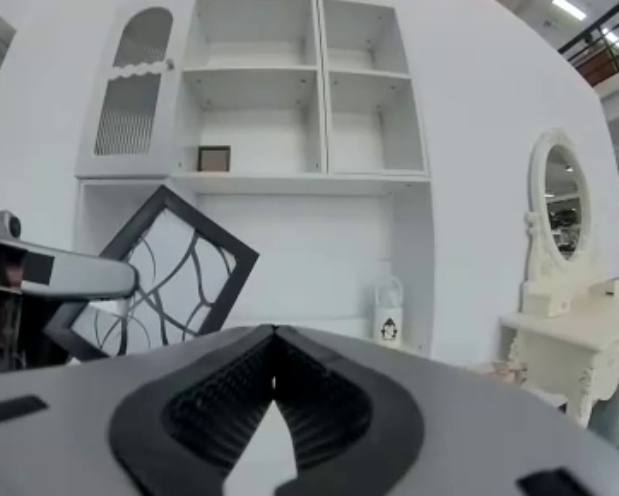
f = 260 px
Depth-wise, which is further back, point (132, 313) or point (479, 344)?
Answer: point (479, 344)
Compare the depth of point (195, 55) and point (501, 322); which is closer to the camera?
Answer: point (195, 55)
Estimate how far from the lens point (123, 132) is. In centimetres, please.
Answer: 53.9
Guess how far point (101, 28) is from the lens. In centimetres, please.
Answer: 70.4
